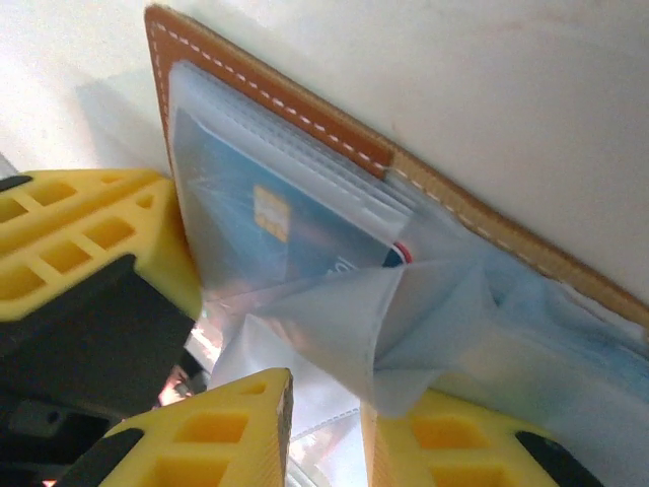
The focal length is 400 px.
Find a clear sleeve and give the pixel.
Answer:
(427, 305)

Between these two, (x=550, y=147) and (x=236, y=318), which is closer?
(x=550, y=147)

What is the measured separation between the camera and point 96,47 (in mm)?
113

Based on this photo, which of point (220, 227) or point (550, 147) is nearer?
point (550, 147)

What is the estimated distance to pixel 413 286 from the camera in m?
0.063

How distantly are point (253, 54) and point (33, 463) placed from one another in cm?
10.6

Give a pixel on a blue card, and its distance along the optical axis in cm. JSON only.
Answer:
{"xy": [274, 223], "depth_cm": 7.7}

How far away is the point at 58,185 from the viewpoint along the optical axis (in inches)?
4.39

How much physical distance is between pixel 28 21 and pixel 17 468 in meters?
0.142

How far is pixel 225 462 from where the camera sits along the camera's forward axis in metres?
0.057

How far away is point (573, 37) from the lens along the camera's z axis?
0.040m

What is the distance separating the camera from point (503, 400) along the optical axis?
66 mm

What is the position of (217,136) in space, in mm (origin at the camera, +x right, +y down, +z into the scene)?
(-19, -19, 72)

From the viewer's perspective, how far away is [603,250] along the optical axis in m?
0.048

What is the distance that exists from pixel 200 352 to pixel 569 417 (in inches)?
7.62

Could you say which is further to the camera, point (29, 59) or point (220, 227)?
point (29, 59)

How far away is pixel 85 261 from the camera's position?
0.091 metres

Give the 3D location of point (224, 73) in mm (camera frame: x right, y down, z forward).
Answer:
(-17, -30, 69)
